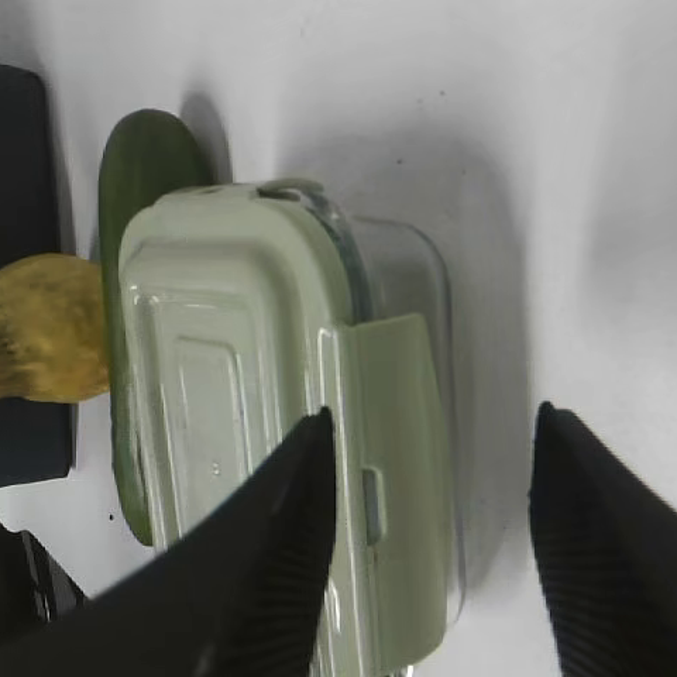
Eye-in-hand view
End effector frame, image vertical: up or down toward the cucumber?
A: up
B: down
Answer: A: up
sideways offset the cucumber vs gripper
A: 9.4 cm right
B: 9.4 cm left
Answer: B: 9.4 cm left
I need the approach-axis distance from the fingertips to the cucumber.
A: 23.7 cm
B: 59.9 cm
C: 14.9 cm
D: 37.7 cm
Answer: C: 14.9 cm
